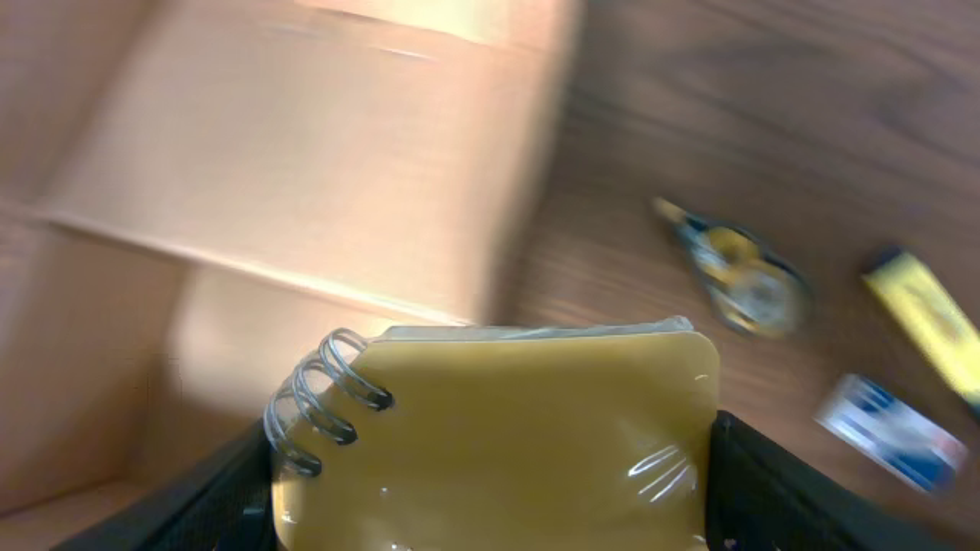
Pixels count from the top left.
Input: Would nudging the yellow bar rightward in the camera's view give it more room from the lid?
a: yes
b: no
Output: a
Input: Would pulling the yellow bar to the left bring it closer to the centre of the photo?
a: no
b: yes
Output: b
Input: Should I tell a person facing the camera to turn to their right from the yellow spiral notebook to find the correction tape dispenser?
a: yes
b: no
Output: b
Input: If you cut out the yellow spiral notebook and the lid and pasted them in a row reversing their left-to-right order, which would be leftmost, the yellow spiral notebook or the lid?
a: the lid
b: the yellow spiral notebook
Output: b
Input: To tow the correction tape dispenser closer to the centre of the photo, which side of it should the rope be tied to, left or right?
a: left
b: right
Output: a
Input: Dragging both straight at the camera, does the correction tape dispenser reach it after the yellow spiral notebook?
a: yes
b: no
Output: a
